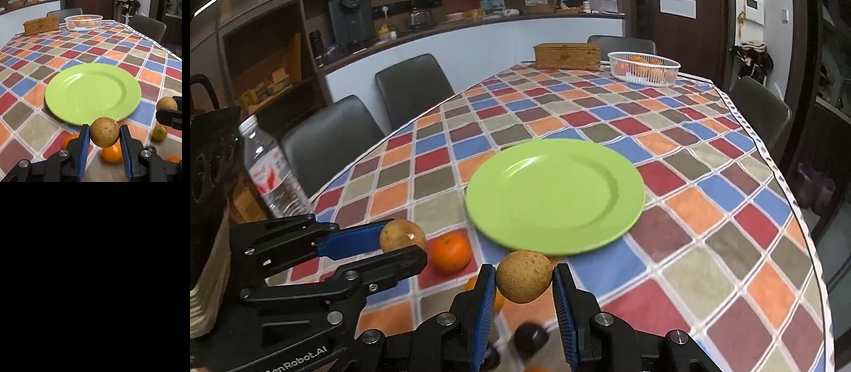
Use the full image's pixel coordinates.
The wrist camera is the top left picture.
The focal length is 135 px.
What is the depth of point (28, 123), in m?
0.242
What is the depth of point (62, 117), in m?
0.234
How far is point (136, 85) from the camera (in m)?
0.317
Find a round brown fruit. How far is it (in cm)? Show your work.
Pixel: (104, 132)
Opposite edges: (89, 132), (119, 132)
Apparent size = 119 - 89 = 30 px
True size ≈ 2.5 cm
Distance = focal length * true size / apparent size = 135 * 2.5 / 30 = 11.2 cm
